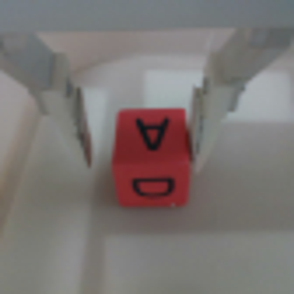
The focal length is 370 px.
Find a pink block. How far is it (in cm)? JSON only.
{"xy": [155, 159], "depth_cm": 16.6}
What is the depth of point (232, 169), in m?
0.20
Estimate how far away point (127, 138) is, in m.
0.17
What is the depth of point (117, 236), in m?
0.18
